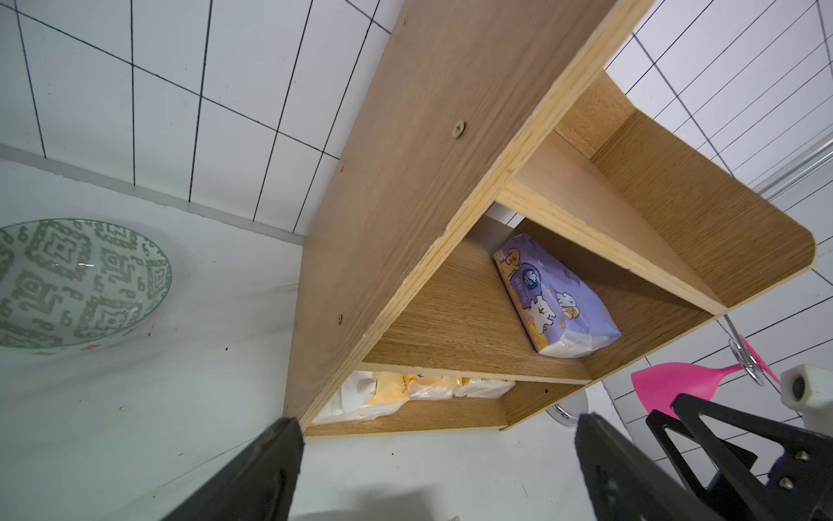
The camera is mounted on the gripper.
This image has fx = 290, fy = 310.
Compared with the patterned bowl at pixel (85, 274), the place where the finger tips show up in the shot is lower.
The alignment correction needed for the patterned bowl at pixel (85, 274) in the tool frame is 0.316 meters to the left and 0.042 meters down.
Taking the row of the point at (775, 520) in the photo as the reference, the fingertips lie above it.
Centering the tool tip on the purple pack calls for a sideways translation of 0.142 meters to the right.
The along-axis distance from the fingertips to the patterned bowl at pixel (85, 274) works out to 0.172 meters.
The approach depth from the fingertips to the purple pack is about 0.188 meters.
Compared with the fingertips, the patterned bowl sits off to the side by 0.316 meters to the left.
